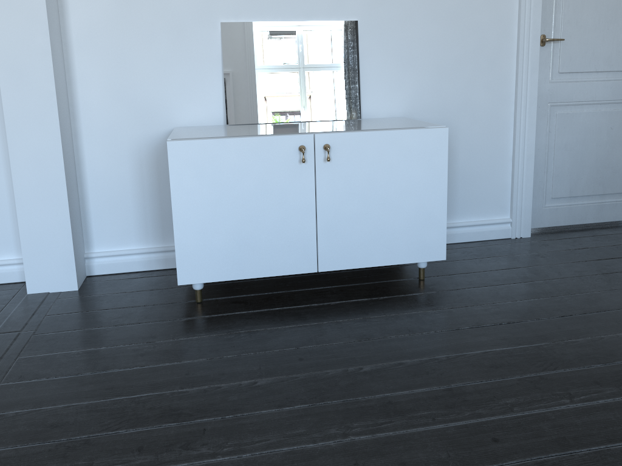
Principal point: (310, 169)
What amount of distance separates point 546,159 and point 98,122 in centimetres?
249

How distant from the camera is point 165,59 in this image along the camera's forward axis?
8.58 ft

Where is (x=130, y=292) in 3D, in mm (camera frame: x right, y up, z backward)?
(-843, -574, -2497)

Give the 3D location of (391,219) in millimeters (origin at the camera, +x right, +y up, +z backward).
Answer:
(357, -225, -2373)

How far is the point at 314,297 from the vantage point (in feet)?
7.81

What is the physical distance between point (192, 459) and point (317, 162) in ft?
4.00

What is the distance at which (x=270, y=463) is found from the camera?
4.51ft

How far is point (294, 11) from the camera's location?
269 centimetres

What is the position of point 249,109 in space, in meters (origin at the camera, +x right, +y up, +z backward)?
(-0.31, 0.30, -2.68)

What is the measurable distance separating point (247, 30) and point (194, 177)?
0.88 metres

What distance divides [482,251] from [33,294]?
2267mm

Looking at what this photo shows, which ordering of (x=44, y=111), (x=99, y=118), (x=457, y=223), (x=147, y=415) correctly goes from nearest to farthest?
(x=147, y=415) → (x=44, y=111) → (x=99, y=118) → (x=457, y=223)

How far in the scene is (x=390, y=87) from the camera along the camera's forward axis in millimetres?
2845

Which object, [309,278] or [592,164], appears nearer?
[309,278]

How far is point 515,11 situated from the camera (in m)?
2.90

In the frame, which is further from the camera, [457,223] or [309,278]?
[457,223]

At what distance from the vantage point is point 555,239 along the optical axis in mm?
3074

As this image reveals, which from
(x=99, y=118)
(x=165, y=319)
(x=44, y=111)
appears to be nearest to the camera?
(x=165, y=319)

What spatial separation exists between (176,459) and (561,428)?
3.44 feet

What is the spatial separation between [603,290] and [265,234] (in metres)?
1.51

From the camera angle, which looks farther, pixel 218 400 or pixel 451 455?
pixel 218 400

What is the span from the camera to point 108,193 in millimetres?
2673

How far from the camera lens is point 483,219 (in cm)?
308
